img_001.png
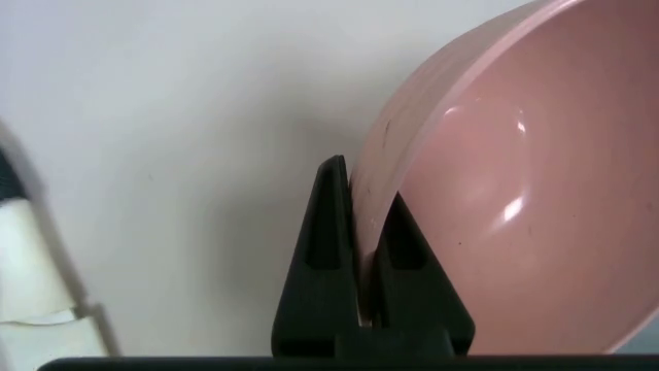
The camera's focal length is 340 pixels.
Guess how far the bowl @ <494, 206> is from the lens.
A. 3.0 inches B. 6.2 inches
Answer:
B
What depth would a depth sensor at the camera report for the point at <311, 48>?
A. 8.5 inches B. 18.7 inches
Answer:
A
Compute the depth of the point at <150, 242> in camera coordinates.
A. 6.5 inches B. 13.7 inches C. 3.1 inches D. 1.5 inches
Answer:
A
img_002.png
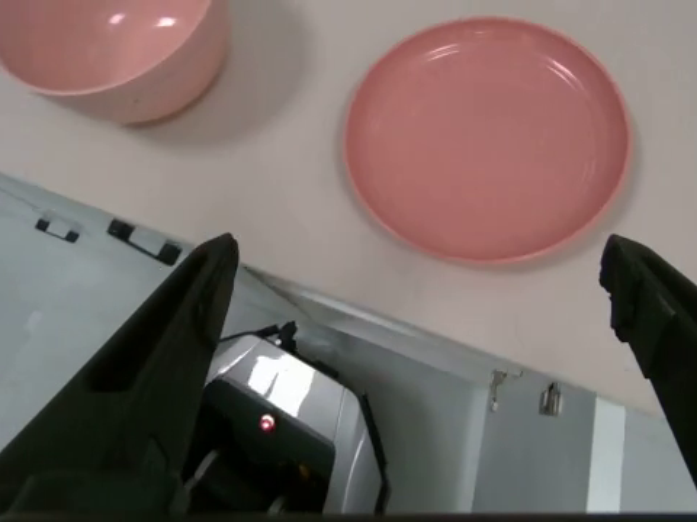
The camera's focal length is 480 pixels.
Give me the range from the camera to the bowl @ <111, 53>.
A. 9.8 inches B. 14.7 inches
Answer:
B
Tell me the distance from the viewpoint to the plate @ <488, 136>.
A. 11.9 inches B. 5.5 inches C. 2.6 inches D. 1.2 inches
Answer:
A
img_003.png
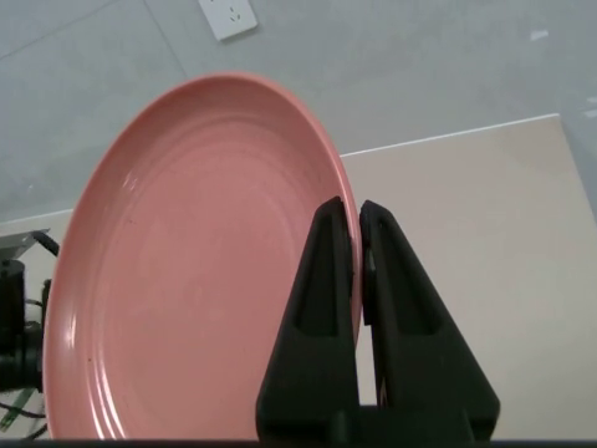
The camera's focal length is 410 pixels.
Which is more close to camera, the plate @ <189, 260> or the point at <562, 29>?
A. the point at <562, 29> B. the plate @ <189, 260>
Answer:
B
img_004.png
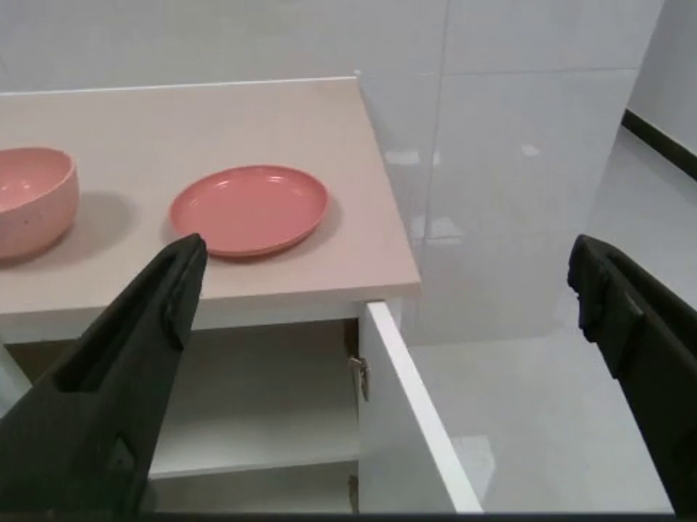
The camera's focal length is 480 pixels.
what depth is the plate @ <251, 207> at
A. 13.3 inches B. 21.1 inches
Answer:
B
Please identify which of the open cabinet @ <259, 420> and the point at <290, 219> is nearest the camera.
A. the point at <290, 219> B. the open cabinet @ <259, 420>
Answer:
A
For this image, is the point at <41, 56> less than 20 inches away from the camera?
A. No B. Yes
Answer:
A
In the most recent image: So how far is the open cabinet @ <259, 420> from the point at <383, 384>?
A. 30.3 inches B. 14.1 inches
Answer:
B
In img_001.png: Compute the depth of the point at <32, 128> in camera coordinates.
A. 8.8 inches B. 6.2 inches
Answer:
B
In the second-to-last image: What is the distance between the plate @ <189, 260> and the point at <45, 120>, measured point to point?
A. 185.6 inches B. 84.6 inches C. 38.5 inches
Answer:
C
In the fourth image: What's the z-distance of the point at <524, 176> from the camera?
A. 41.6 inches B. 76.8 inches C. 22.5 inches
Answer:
A
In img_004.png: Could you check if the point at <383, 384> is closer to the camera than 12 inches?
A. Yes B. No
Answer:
B
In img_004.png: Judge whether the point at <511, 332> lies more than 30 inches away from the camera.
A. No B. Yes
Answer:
B
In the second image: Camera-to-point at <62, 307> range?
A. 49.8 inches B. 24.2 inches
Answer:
A
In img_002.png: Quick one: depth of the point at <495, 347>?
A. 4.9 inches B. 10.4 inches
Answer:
B
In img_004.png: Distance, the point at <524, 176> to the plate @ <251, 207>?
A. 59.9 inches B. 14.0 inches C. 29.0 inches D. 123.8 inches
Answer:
C
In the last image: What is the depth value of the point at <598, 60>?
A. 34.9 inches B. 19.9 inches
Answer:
A
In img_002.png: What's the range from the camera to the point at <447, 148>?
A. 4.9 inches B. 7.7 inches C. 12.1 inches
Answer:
C
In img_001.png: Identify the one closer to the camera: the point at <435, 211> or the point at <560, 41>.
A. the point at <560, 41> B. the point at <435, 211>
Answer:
A
